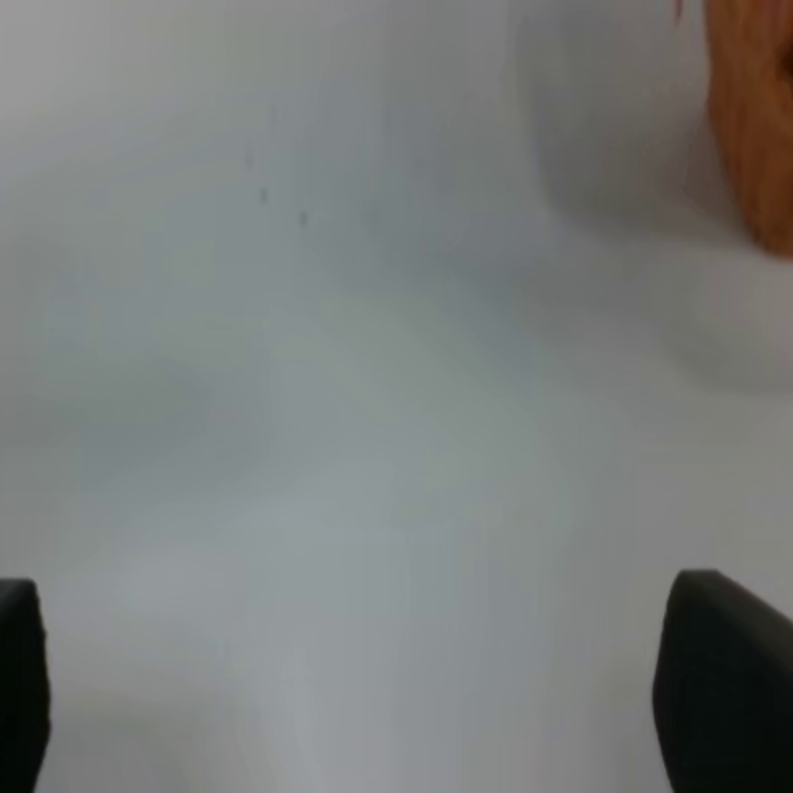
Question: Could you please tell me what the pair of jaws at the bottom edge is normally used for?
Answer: Gripping and holding objects

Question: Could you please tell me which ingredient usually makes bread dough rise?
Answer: Yeast

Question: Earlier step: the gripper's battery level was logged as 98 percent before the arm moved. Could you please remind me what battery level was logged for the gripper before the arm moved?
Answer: The gripper's battery level was logged as 98 percent.

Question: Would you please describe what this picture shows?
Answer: A blurry close view of a mostly bare, pale grey surface with a few small dark specks, part of an orange-brown object at the top right, and two dark gripper fingers at the bottom corners.

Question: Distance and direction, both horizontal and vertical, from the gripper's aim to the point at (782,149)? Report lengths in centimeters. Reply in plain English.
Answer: Before approaching the point at (782,149), the arm must first move 18.5 cm to the right and 0.8 cm up.

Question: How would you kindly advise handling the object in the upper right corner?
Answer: Approach slowly and grip it gently

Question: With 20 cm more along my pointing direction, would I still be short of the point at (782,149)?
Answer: yes

